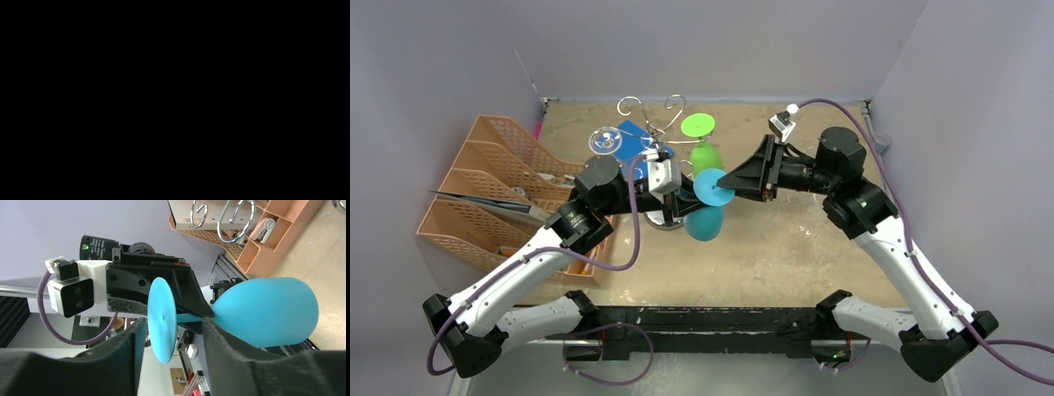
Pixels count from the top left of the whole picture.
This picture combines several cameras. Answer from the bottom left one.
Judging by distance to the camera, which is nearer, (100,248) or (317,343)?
(100,248)

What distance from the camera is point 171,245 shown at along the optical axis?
2.492 ft

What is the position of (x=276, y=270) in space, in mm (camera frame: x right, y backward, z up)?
(297, -522, 92)

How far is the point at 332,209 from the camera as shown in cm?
39.3

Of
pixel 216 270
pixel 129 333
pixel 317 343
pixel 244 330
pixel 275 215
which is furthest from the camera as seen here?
pixel 216 270

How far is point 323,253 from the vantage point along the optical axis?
40.4cm

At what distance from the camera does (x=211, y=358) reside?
10.4cm

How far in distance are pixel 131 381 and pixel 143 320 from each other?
47mm

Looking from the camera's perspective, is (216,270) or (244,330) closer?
(244,330)

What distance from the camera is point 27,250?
663mm

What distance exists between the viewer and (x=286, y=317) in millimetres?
173

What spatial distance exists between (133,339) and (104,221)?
0.686 metres

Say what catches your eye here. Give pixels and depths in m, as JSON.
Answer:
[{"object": "bowl", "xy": [265, 310], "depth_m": 0.171}]

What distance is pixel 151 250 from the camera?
10.86 inches

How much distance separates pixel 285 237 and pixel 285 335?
1.266 feet

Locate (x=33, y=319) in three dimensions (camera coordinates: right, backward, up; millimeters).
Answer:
(-2878, -3519, -370)

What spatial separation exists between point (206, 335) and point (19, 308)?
173.97 inches

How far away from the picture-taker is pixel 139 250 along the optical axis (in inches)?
10.51
